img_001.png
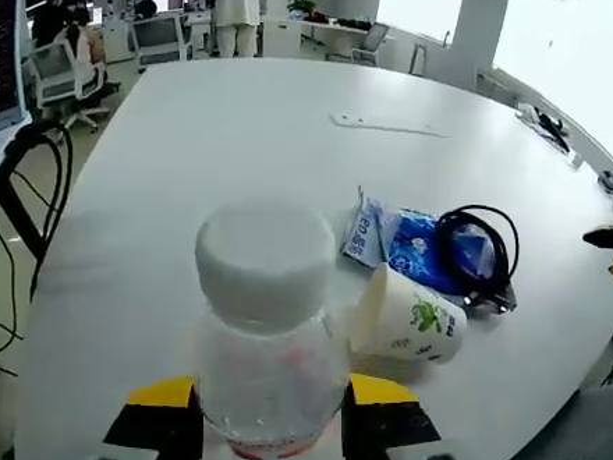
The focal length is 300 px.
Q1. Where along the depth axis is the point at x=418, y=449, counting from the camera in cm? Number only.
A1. 5.4

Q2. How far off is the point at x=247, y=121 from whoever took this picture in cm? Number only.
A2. 49.9

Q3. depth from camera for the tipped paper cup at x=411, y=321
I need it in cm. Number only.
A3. 19.2

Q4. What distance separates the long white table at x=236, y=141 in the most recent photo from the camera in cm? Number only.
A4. 44.4

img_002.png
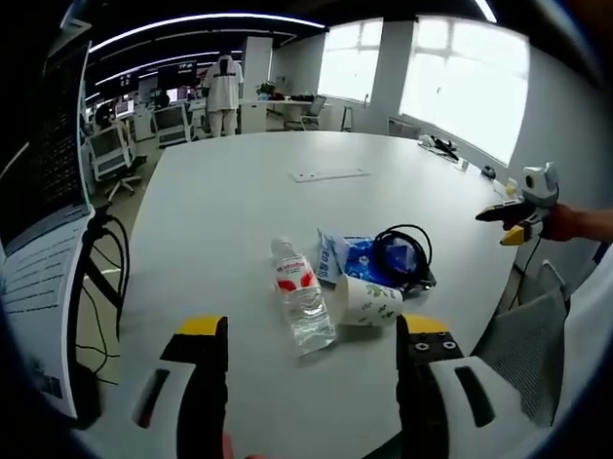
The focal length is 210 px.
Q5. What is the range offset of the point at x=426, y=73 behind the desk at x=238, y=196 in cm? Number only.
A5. 135.4

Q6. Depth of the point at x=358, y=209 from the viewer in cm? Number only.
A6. 49.1

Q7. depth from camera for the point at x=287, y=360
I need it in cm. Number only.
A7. 21.5

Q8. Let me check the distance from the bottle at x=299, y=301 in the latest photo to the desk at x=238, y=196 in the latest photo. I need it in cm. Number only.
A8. 33.9

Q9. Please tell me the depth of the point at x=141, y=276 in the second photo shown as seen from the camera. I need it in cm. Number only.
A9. 26.6

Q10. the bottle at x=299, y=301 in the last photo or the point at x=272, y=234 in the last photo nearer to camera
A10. bottle at x=299, y=301 in the last photo

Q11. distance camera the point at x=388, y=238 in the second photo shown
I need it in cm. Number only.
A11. 34.9

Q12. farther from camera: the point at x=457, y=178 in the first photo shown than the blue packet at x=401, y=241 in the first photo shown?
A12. Yes.

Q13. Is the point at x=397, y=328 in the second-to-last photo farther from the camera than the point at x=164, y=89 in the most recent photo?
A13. No.

